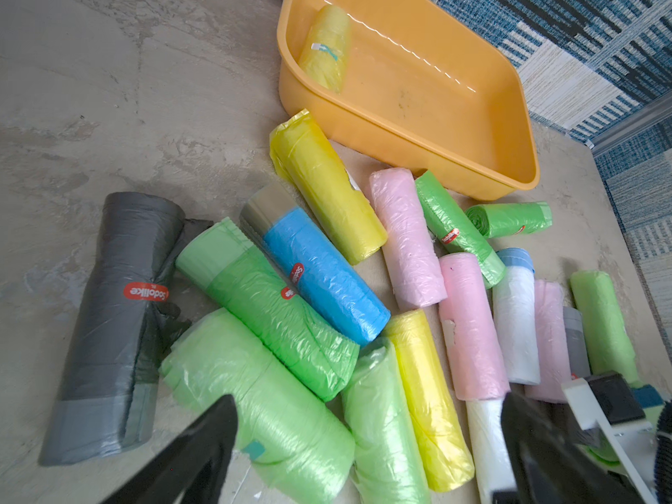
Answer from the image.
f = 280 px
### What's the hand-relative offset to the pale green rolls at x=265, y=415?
left: 2.5 in / down: 3.0 in / forward: 1.9 in

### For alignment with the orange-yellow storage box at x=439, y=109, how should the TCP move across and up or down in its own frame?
right: 4.1 in / up: 2.6 in

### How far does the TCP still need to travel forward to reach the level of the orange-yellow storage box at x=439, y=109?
around 16.0 in

